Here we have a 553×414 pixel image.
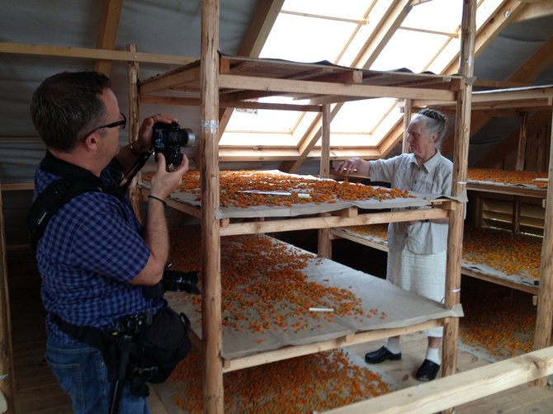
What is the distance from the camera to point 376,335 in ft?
7.84

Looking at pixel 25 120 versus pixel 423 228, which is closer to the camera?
pixel 423 228

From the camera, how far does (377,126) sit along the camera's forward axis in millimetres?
5898

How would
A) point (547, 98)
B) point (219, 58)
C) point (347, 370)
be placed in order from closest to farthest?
1. point (219, 58)
2. point (347, 370)
3. point (547, 98)

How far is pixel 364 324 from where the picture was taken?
2387 mm

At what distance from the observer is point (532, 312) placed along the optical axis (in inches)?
174

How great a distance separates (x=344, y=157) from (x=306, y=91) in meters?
3.69

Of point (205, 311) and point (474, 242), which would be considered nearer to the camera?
point (205, 311)

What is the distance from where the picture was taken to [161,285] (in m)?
1.64

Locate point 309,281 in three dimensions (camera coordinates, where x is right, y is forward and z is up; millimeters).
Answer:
(212, 3127, -487)

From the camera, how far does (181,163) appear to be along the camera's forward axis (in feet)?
5.83

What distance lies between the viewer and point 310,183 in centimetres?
316

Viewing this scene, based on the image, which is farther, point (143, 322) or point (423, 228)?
point (423, 228)

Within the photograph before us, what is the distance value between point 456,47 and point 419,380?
3403mm

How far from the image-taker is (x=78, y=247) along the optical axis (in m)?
1.37

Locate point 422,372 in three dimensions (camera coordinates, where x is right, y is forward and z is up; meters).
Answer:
(0.95, 3.13, -1.08)

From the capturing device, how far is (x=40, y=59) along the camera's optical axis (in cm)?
339

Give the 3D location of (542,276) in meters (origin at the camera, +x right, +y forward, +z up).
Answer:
(1.77, 3.19, -0.46)

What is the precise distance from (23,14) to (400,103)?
3451mm

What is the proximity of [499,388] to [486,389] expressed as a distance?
0.19 feet

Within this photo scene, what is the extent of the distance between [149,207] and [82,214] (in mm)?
259

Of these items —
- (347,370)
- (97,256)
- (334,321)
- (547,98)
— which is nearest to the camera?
(97,256)

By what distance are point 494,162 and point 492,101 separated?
322 cm
